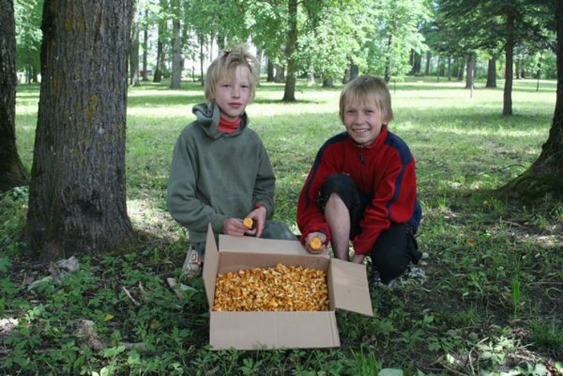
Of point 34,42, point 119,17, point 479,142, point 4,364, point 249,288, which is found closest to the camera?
point 4,364

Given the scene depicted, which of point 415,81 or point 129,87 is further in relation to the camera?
point 415,81

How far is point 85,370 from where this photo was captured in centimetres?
207

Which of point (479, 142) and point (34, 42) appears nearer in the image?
point (479, 142)

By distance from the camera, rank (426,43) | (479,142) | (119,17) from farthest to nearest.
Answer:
1. (426,43)
2. (479,142)
3. (119,17)

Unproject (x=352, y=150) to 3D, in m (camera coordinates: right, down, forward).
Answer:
(0.42, -0.22, 3.09)

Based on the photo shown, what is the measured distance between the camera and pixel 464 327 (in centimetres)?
254

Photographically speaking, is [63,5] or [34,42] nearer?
[63,5]

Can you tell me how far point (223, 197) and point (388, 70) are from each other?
3141 centimetres

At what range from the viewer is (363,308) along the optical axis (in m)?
2.35

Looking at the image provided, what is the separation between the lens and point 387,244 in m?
2.88

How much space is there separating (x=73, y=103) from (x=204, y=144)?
2.67 ft

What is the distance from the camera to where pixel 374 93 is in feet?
9.68

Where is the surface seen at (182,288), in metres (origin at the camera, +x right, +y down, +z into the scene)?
(-0.52, 0.53, 2.79)

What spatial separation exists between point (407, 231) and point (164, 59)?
152 ft

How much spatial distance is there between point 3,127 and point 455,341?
3929mm

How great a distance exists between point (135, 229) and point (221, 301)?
144 centimetres

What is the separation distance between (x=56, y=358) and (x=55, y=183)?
4.42 ft

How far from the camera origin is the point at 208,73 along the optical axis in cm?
299

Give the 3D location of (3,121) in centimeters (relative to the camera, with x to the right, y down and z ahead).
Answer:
(-234, -55, 441)

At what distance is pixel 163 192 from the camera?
16.9 feet

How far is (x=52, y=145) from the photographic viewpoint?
314 centimetres

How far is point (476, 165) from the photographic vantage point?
6594mm
